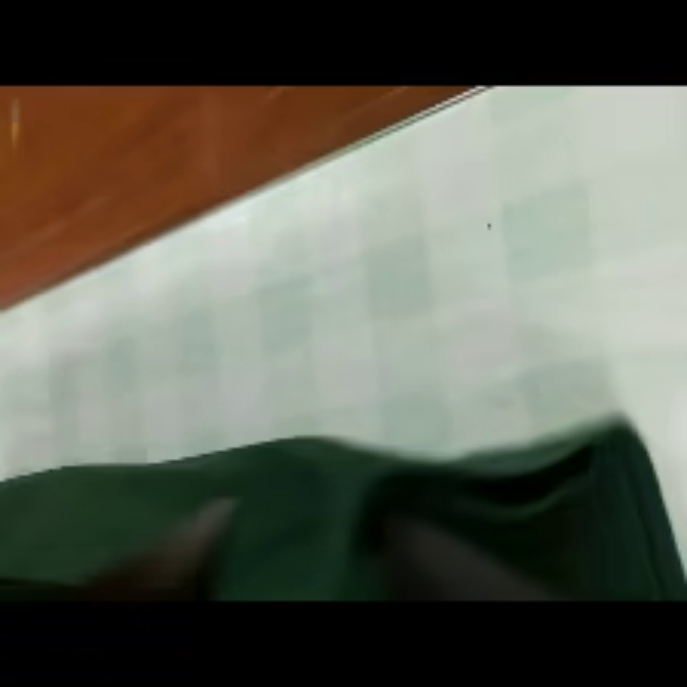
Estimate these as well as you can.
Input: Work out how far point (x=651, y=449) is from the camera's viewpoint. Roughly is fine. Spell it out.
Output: Thirty centimetres
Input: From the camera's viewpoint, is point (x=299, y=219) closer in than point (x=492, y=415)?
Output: No
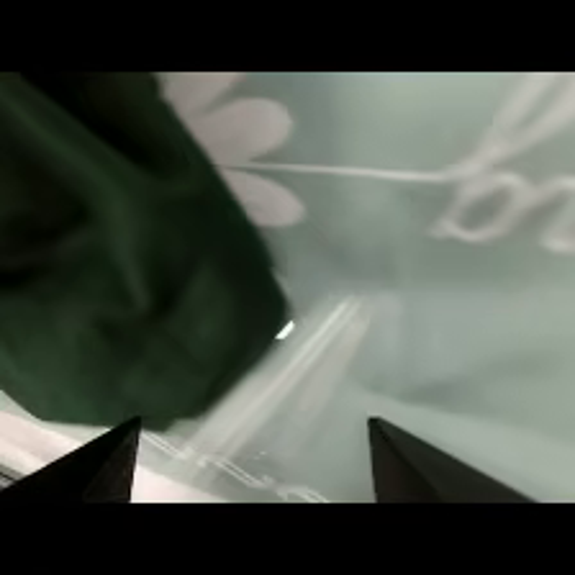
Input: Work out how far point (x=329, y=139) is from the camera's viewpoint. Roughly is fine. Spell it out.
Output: Fifteen centimetres
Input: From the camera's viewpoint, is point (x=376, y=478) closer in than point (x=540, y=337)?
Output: No
